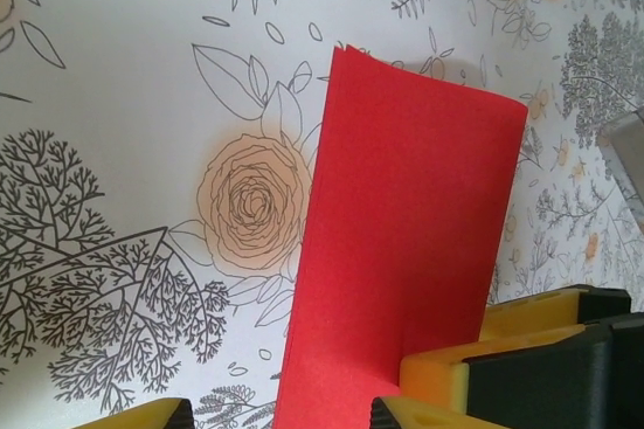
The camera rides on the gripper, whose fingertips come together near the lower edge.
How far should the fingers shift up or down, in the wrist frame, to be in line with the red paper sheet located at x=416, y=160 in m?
That's 0.029 m up, gripper frame.
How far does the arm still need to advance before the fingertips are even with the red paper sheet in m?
Estimated 0.091 m.
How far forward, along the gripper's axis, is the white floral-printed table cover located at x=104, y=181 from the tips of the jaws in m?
About 0.031 m, forward only.
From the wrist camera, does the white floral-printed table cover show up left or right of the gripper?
Easy: left.
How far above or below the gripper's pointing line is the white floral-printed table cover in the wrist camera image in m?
The white floral-printed table cover is 0.040 m up.
